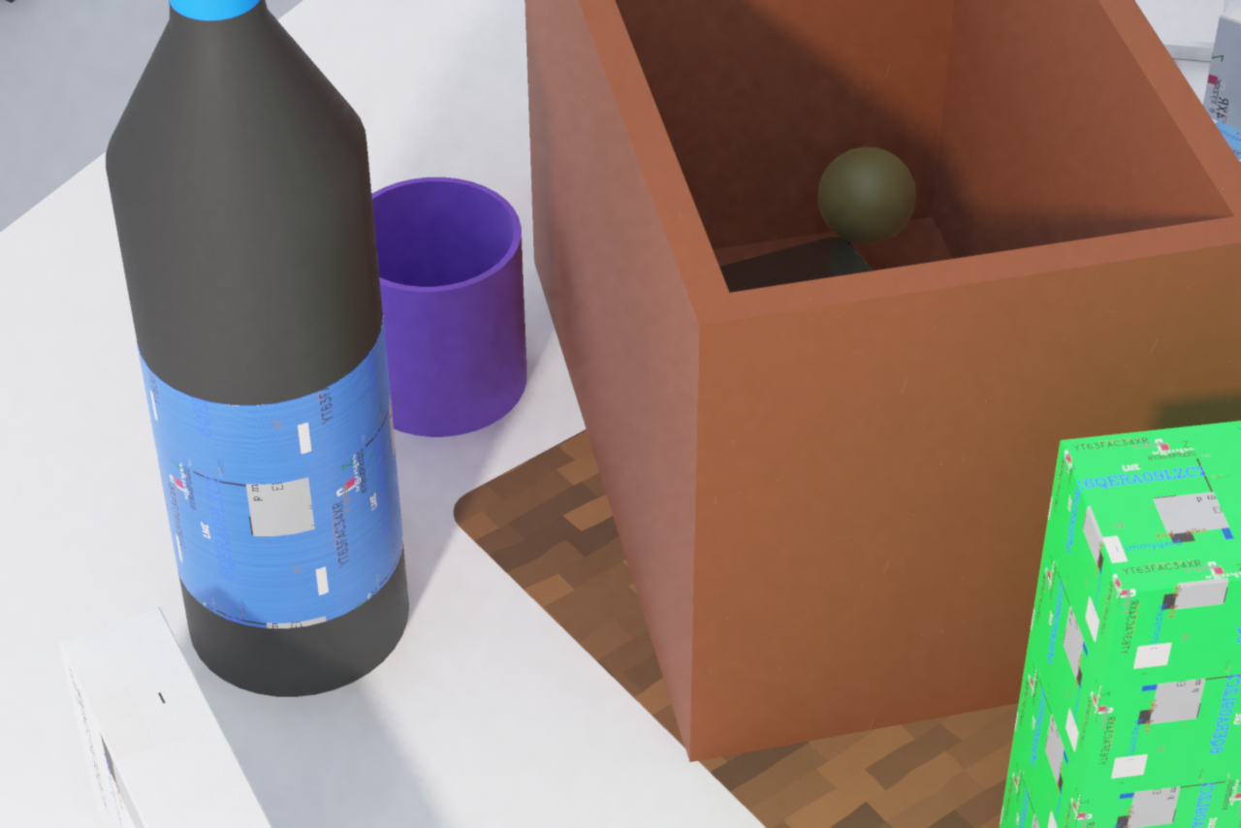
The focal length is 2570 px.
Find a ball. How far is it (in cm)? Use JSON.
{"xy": [867, 196], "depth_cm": 110.6}
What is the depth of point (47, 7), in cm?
276.2
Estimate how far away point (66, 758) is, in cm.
97.3
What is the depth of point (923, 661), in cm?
95.9
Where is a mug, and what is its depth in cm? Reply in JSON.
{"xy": [457, 326], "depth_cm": 105.8}
